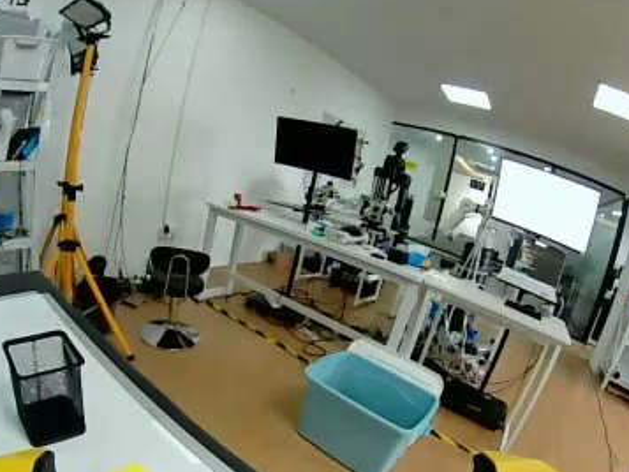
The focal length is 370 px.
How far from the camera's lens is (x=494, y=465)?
74mm

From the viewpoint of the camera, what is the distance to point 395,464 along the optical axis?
1.404m

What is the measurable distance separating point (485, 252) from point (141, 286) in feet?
8.823

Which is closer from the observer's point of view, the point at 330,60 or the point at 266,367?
the point at 266,367

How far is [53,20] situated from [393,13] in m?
2.628

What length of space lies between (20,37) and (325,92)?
3.550 metres

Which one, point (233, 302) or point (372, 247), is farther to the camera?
point (233, 302)

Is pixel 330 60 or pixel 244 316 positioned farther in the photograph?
pixel 330 60

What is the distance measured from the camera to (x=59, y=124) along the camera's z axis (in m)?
1.919

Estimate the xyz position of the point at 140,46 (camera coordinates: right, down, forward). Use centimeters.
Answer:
(-121.4, -147.3, 229.6)

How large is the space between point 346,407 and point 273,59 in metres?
3.340

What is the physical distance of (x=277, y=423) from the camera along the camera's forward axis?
152.6 cm

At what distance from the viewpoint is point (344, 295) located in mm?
3726

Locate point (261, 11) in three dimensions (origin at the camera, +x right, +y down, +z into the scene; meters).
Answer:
(-0.430, -2.254, 3.180)

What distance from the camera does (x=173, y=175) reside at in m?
2.872

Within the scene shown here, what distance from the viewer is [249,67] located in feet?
10.670

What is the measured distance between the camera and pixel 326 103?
4403 mm
